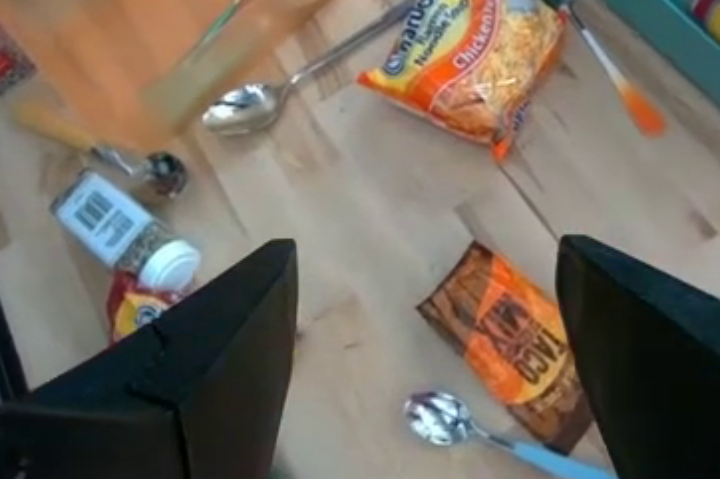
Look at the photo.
How far to go forward till I'm level with the brown food packet at (504, 330)?
The brown food packet at (504, 330): 241 mm.
So is the brown food packet at (504, 330) left of the fingers, or right of them?
Right, no doubt.
What up/down adjustment of the end effector, in its own frame, centers it on the brown food packet at (504, 330)?
Around 182 mm down, I think.
